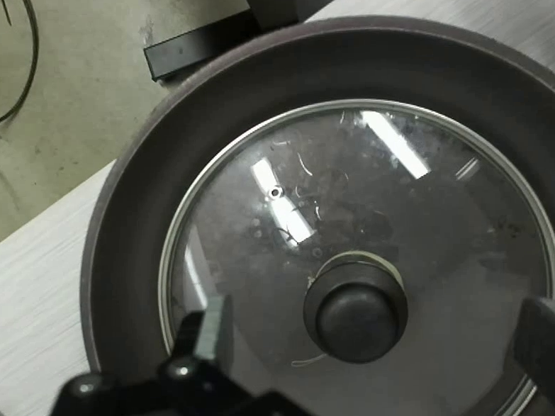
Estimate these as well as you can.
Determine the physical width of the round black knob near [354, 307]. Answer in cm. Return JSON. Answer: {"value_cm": 5.7}
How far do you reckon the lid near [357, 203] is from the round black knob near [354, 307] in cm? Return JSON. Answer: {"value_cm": 8.9}
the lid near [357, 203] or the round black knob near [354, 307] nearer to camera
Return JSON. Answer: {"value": "round black knob"}
